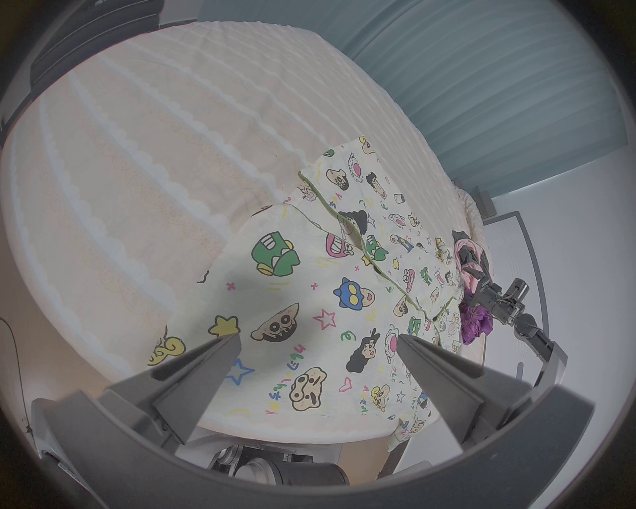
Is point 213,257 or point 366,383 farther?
point 366,383

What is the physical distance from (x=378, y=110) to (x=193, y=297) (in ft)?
2.51

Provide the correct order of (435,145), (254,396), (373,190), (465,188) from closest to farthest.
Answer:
(254,396) < (373,190) < (435,145) < (465,188)

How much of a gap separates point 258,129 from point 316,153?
0.10 m

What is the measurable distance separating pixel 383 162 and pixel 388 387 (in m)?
0.47

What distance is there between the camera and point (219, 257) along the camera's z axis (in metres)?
0.14

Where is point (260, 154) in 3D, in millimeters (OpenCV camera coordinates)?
(-70, -124, 191)

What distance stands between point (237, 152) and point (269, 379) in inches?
9.47

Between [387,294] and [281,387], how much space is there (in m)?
0.20

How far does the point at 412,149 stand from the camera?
0.60 meters

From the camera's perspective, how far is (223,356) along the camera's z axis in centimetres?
7.4

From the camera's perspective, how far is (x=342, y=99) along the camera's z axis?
366 millimetres

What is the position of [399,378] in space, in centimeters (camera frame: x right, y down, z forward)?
(13.9, 20.8, 23.4)

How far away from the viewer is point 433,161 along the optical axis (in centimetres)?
79.5

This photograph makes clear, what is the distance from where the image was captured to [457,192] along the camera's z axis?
109.5 cm

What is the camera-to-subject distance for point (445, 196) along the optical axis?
71.2 centimetres

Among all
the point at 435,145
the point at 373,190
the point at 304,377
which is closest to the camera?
the point at 304,377

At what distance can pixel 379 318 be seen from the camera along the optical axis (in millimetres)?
231

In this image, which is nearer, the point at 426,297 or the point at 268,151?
the point at 268,151

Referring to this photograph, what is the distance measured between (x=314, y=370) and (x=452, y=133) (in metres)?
1.69

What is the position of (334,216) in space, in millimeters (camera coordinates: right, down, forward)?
(25, -53, 233)

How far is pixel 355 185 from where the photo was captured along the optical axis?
10.52 inches

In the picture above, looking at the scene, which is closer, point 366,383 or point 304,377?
point 304,377
